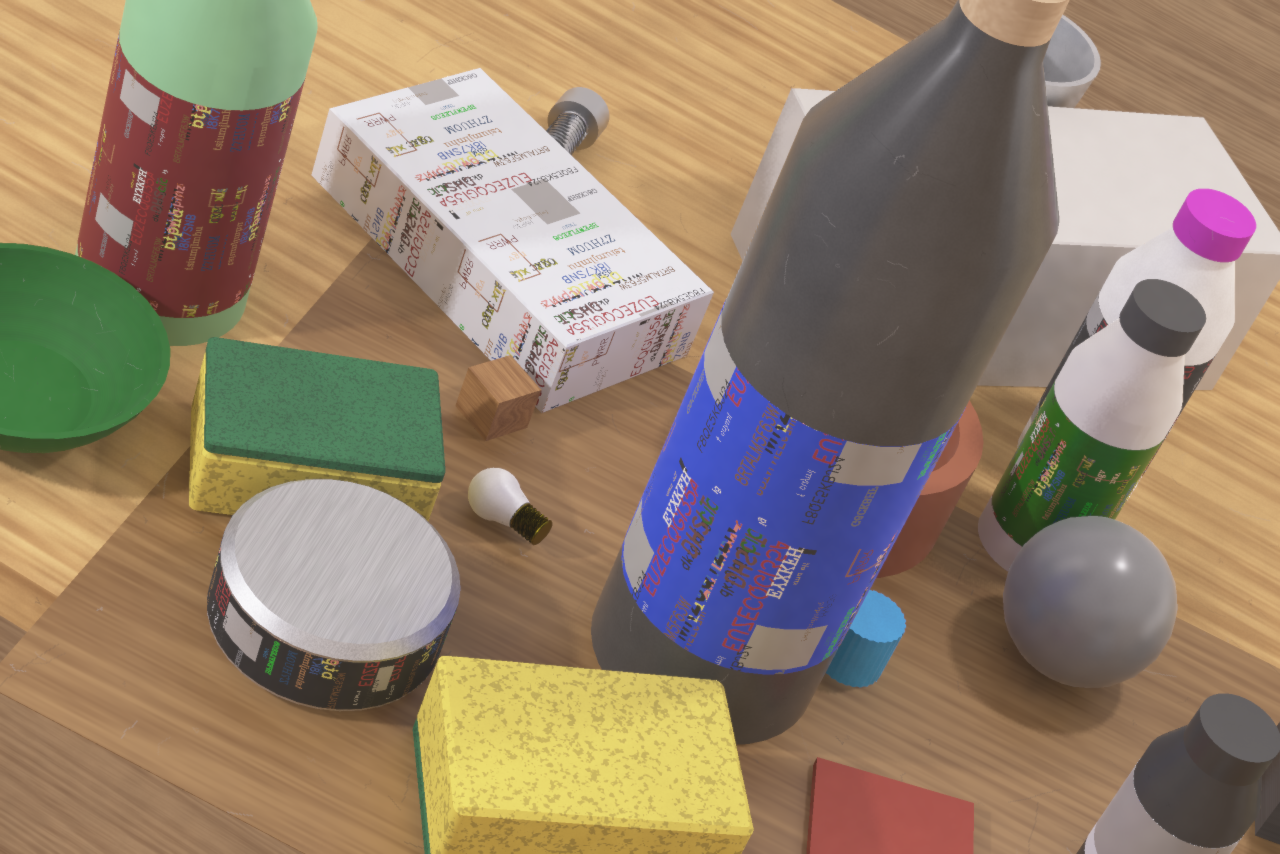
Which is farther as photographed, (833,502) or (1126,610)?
(1126,610)

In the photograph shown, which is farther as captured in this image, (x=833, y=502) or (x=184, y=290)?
(x=184, y=290)

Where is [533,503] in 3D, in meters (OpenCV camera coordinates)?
(-0.041, 0.030, 0.988)

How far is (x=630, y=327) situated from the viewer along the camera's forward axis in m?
1.027

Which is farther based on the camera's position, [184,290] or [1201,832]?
[184,290]

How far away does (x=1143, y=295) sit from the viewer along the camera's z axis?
38.26 inches

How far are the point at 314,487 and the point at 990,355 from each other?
0.813ft

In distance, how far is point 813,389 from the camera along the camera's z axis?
0.815 m

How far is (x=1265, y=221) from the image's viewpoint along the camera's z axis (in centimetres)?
113.2

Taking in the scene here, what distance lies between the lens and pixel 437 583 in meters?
0.893

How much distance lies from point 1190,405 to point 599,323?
1.002ft

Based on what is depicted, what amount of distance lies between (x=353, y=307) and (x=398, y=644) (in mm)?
213

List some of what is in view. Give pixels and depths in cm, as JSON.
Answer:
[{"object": "box", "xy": [510, 235], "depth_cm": 104.1}, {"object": "bottle", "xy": [1192, 785], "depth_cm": 87.2}]

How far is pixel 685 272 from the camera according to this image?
1.058 metres

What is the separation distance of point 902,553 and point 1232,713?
0.175 meters

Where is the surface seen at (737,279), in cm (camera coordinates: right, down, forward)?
(3.2, -4.9, 84.0)

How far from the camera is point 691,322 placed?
3.479 feet

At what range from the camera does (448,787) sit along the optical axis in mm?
829
